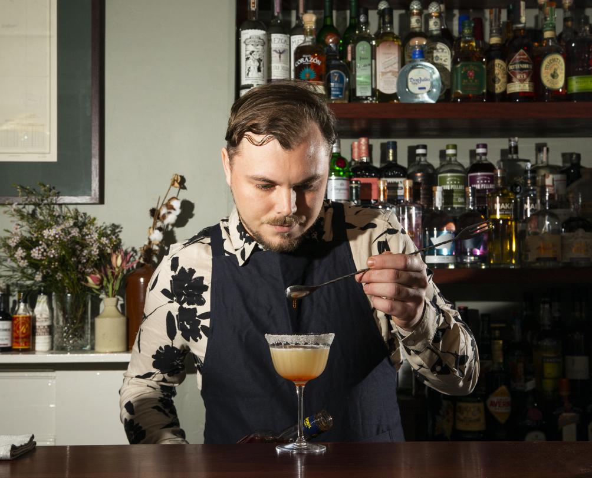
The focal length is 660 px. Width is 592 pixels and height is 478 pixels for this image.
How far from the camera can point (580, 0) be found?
2258mm

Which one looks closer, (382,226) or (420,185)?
(382,226)

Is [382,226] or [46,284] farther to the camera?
[46,284]

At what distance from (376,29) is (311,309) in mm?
1315

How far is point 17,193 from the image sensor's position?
86.7 inches

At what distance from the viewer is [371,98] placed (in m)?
2.09

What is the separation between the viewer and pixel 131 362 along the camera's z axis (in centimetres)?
141

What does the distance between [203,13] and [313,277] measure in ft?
4.10

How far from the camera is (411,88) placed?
6.75 ft

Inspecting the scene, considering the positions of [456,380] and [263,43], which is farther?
[263,43]

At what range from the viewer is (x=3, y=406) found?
2.06 metres

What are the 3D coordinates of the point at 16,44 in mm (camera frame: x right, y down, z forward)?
(-939, -653, 2209)

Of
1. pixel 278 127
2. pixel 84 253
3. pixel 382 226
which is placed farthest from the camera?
pixel 84 253

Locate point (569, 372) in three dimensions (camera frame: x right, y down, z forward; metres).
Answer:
(0.87, 0.43, 2.10)

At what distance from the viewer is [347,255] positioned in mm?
1390

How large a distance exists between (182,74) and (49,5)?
0.50 m

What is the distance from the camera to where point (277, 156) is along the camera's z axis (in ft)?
3.84

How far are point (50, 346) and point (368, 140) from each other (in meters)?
1.19

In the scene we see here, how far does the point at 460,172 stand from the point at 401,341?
1.07 meters

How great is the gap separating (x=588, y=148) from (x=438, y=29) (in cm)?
71

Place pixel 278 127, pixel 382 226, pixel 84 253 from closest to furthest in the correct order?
1. pixel 278 127
2. pixel 382 226
3. pixel 84 253

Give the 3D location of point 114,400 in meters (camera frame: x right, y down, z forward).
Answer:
(-0.56, 0.50, 2.03)

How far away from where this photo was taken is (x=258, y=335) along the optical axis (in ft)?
4.28
